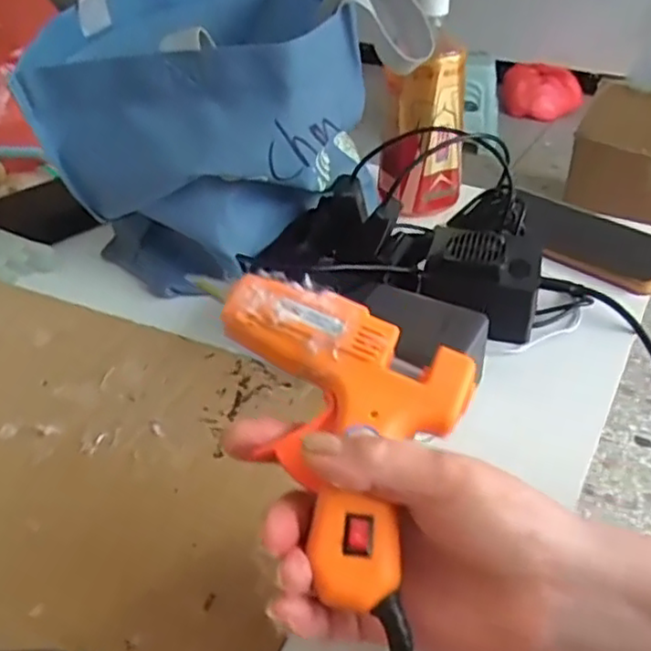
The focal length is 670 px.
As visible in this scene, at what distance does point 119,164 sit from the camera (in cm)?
42.0

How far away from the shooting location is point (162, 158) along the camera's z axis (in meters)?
0.417

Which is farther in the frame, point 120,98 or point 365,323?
point 120,98

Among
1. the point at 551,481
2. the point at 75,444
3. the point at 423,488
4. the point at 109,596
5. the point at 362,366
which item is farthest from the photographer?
the point at 551,481

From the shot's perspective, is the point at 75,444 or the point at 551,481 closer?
the point at 75,444

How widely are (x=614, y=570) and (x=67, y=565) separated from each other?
0.243m

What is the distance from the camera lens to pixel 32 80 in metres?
0.383

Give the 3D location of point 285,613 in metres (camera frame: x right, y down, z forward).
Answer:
(-0.014, 0.099, 0.236)

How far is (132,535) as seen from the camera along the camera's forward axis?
33.7 centimetres

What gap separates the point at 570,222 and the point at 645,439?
1.025 m

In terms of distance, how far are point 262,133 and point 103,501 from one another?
0.749ft

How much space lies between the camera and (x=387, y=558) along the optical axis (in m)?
0.247

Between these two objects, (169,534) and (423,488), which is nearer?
(423,488)

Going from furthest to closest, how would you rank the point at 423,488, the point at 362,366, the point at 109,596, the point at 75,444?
1. the point at 75,444
2. the point at 109,596
3. the point at 362,366
4. the point at 423,488

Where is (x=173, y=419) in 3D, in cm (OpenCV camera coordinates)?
(-8.8, 5.4, 39.6)

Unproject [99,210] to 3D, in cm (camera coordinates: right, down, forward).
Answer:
(-15.4, -7.9, 45.7)

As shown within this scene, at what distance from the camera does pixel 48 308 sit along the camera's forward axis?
1.618 ft

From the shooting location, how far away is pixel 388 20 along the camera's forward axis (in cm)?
46.4

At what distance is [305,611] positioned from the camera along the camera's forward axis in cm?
23.9

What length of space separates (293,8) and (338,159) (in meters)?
0.132

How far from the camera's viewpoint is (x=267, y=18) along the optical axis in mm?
539

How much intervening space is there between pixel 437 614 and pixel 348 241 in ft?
0.983

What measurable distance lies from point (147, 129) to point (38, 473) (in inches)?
8.18
